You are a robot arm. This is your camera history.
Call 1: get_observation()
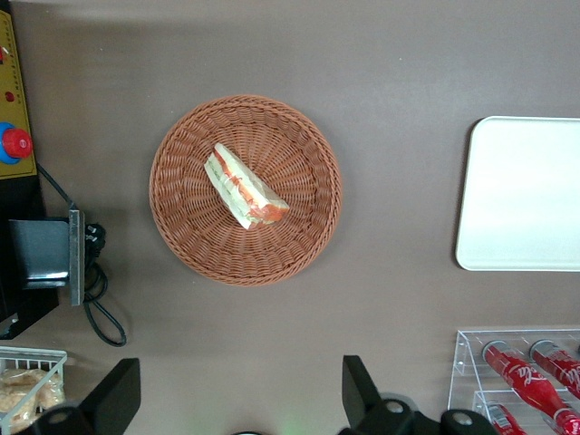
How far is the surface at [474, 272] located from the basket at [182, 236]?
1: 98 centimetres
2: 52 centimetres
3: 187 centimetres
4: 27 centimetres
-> 2
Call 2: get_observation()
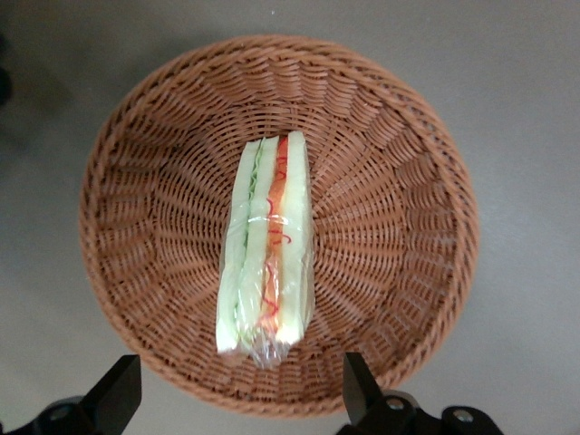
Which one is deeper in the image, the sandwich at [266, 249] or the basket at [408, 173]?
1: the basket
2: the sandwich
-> 1
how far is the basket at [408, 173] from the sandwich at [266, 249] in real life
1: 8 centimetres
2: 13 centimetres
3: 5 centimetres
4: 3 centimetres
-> 2
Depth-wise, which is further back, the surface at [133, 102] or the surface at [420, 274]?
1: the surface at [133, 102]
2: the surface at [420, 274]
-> 2
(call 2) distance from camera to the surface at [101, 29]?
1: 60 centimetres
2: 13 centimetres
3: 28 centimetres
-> 3
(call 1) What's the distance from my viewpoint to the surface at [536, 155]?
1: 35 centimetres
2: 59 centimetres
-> 2
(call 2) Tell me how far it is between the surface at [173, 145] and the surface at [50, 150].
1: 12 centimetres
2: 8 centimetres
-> 1
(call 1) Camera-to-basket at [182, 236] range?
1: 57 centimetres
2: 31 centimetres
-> 1
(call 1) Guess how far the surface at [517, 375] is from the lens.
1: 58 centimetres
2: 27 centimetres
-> 1
